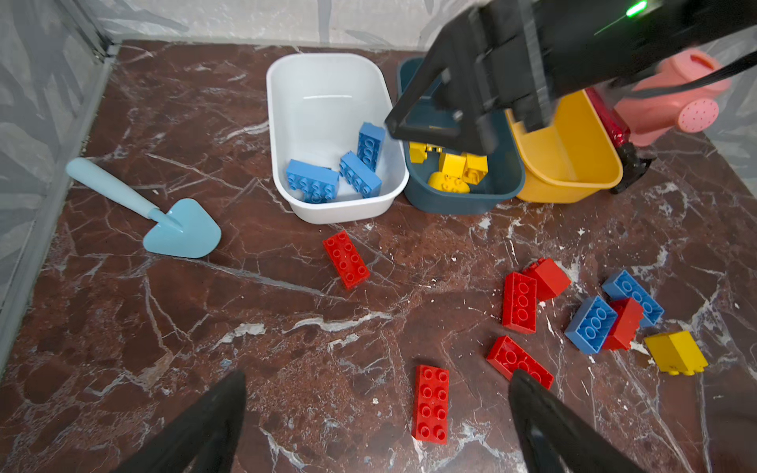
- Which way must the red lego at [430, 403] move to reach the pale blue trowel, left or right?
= left
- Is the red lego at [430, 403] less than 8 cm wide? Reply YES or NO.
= YES
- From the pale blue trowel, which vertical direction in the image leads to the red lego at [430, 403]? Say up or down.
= down
